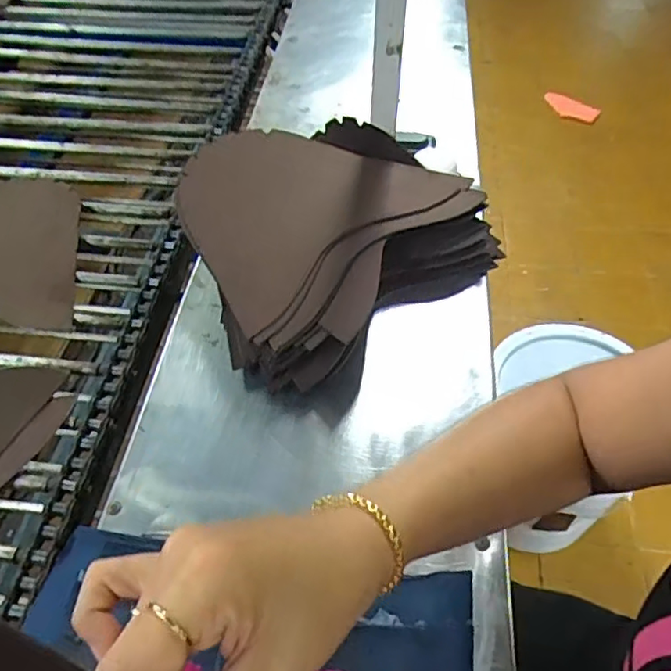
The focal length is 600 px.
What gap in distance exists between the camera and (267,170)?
0.615 meters

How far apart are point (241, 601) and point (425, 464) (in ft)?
0.427

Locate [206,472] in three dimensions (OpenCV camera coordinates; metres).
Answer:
(-0.101, 0.107, 0.469)

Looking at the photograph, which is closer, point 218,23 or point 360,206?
point 360,206

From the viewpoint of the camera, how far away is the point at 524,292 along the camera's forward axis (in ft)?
5.139

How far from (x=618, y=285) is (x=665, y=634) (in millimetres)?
1510

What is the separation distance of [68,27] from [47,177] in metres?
0.457

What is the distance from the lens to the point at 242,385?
517mm

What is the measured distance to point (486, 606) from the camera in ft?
1.327

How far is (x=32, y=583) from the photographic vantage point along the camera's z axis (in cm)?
43.5

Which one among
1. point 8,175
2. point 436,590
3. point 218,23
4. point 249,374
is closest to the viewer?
point 436,590

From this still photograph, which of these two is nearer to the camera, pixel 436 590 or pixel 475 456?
pixel 475 456

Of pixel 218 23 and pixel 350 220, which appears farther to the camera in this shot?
pixel 218 23

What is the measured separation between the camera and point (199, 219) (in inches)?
22.18

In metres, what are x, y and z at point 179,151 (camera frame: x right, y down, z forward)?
(-0.199, -0.235, 0.766)

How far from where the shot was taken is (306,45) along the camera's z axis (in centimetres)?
91.9

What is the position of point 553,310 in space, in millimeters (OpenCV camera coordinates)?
(572, -67, 1575)

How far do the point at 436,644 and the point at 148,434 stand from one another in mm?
269

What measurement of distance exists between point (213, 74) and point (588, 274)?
3.745 ft

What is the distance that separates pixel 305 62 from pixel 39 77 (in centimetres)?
40.1

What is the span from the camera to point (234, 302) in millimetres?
519

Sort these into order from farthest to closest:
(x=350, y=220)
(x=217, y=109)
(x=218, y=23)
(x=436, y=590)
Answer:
1. (x=218, y=23)
2. (x=217, y=109)
3. (x=350, y=220)
4. (x=436, y=590)

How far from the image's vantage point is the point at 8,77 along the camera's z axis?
35.65 inches
